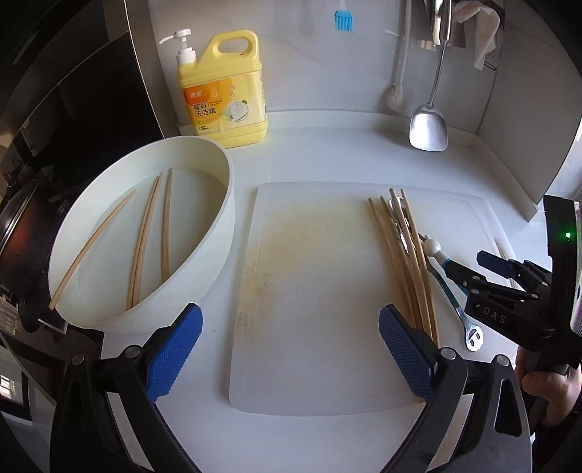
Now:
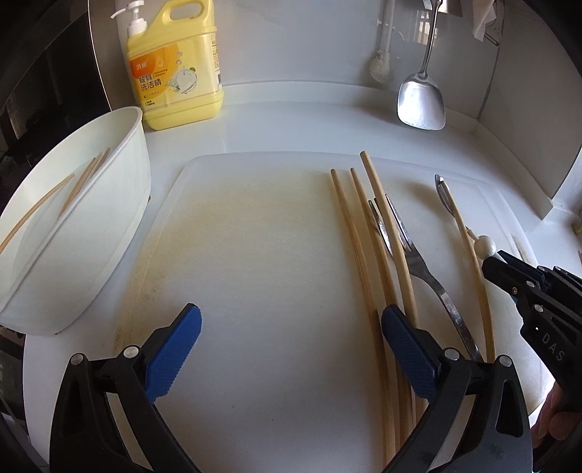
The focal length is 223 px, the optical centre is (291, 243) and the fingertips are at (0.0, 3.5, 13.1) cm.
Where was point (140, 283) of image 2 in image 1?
[251, 285]
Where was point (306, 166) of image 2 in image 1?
[350, 195]
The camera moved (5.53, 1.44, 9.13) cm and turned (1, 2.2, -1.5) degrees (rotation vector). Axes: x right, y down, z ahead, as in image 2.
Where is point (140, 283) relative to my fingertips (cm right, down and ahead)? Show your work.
In image 1: (251, 285)
Lens distortion: too large to triangulate
Estimated depth ≈ 12.7 cm
Right of the camera ≈ -10.4 cm
Down from the camera ≈ 2.8 cm
From the fingertips = (right, down, depth) − fingertips = (-10.4, 2.8, 12.7) − (0.0, 3.5, 13.1) = (-10.4, -0.7, -0.4) cm
Between the fingers? no
